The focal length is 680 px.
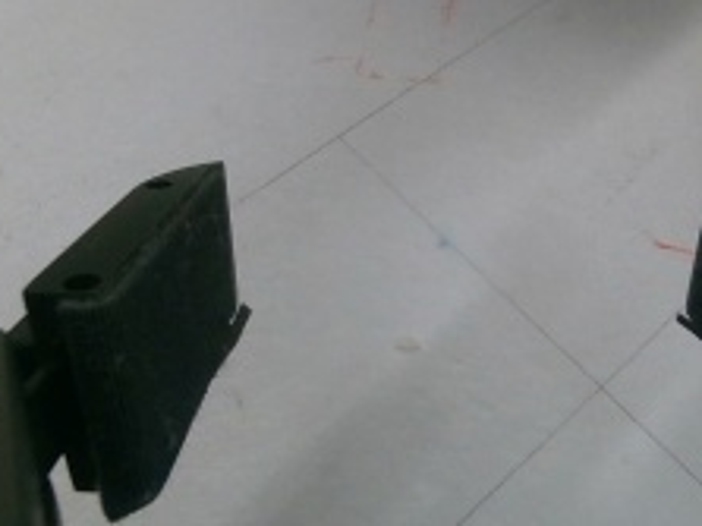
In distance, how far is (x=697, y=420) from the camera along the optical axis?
5.42 inches

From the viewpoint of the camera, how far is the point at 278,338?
0.15m

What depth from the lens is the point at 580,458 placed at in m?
0.14

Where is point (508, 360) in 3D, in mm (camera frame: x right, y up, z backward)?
(35, -22, -148)

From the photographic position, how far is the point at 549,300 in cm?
15.4

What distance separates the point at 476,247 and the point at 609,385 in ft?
0.15

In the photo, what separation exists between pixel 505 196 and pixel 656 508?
0.08 meters

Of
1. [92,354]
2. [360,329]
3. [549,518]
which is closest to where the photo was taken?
[92,354]

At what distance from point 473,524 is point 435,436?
0.062 feet

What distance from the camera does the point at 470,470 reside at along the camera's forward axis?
137 mm

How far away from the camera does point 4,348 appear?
78 mm

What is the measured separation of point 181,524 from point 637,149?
14.1 centimetres

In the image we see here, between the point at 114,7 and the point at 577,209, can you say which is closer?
the point at 577,209

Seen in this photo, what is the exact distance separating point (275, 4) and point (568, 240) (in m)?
0.11

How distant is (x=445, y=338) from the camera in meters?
0.15

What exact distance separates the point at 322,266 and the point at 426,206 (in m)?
0.03

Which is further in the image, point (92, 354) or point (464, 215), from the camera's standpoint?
point (464, 215)

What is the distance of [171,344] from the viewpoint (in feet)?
0.29

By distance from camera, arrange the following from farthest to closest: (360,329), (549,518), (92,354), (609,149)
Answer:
(609,149) > (360,329) > (549,518) > (92,354)

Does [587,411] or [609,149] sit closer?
[587,411]

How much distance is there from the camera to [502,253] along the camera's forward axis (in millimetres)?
161

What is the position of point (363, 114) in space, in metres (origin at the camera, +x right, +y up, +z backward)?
(0.004, 0.040, -0.186)

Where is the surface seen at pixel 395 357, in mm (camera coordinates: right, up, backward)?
(10, -21, -150)
